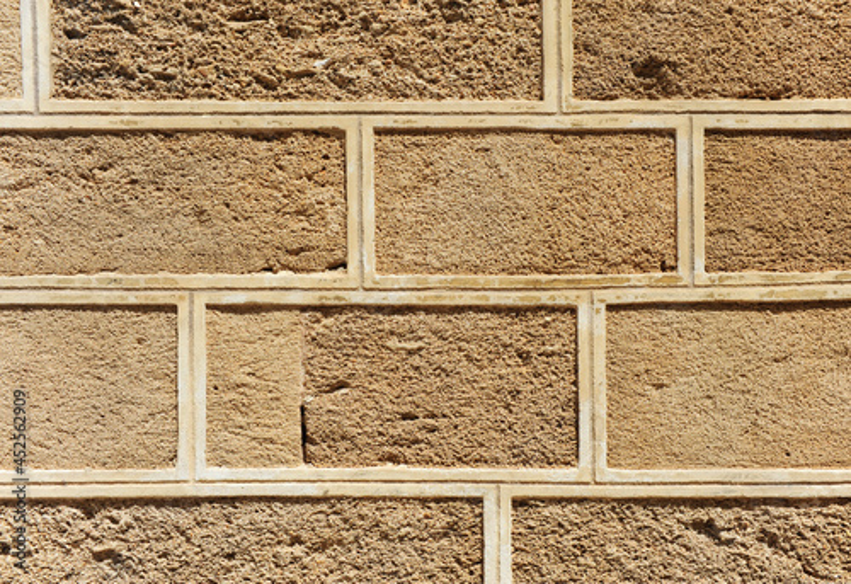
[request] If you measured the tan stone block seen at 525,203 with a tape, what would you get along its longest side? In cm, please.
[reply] About 48.0cm
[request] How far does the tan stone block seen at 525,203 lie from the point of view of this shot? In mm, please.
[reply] About 992mm
